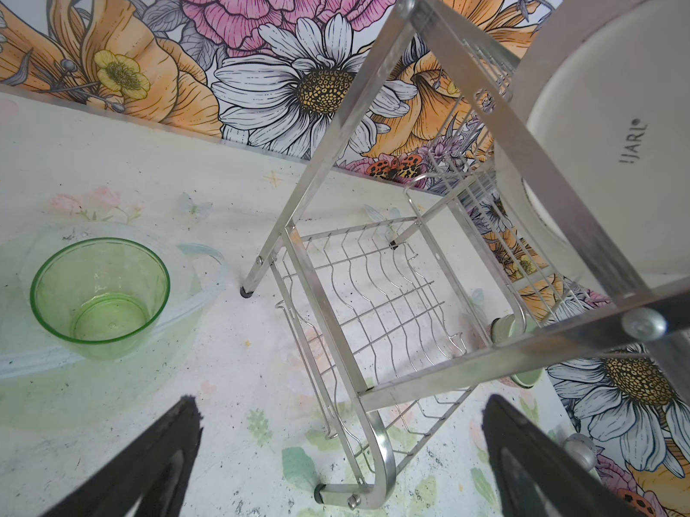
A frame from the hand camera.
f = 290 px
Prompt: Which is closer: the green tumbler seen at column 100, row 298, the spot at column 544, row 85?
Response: The spot at column 544, row 85.

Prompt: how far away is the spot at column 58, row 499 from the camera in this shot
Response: I'd estimate 0.221m.

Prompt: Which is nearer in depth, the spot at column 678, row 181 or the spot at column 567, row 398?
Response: I'd say the spot at column 678, row 181.

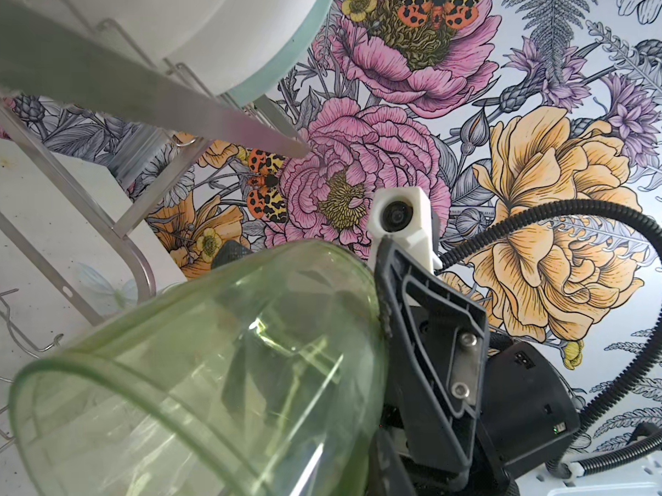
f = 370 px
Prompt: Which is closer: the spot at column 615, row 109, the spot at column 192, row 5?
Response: The spot at column 192, row 5.

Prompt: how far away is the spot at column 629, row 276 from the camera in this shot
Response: I'd estimate 0.575m.

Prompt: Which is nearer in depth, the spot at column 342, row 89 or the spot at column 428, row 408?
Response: I'd say the spot at column 428, row 408.

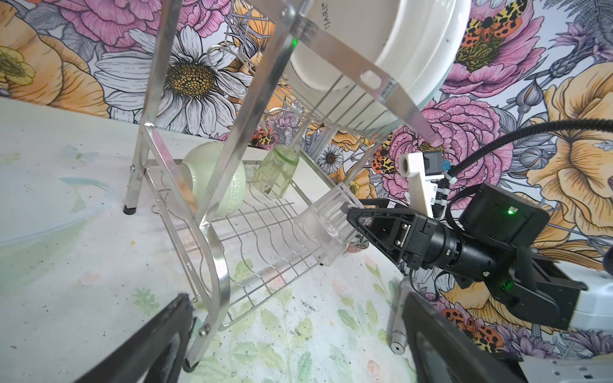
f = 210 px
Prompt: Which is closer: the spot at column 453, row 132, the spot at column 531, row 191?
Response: The spot at column 531, row 191.

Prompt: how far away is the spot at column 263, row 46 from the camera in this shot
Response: I'd estimate 0.572m.

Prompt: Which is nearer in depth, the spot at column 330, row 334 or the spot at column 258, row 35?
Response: I'd say the spot at column 330, row 334.

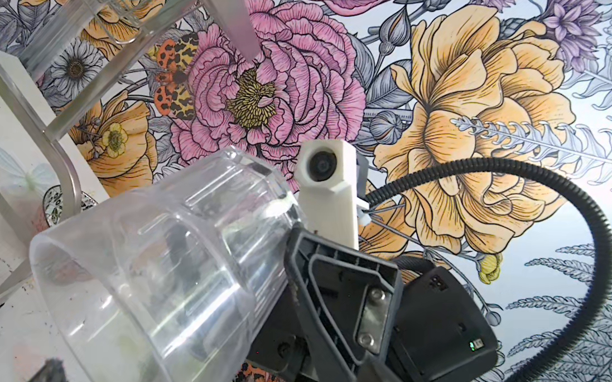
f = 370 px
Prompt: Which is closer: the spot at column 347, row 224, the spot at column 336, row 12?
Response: The spot at column 347, row 224.

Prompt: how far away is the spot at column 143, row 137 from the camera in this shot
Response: I'd estimate 0.682m.

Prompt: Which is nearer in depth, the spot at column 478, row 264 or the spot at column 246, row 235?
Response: I'd say the spot at column 246, row 235.

